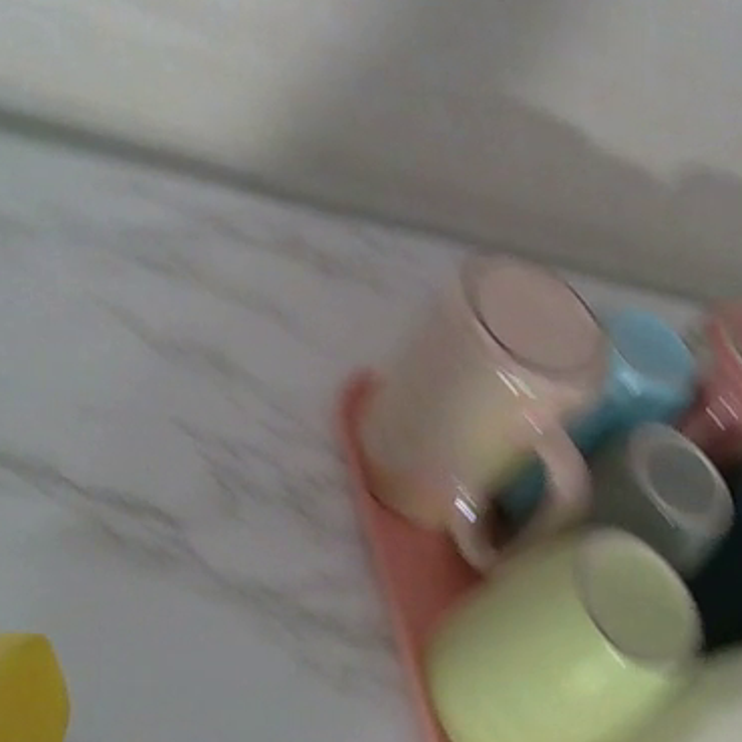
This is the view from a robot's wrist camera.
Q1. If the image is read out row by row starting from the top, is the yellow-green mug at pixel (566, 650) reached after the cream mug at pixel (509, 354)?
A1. yes

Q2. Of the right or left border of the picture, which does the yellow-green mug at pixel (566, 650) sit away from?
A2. left

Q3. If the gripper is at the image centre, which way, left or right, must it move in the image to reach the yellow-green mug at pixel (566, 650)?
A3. right

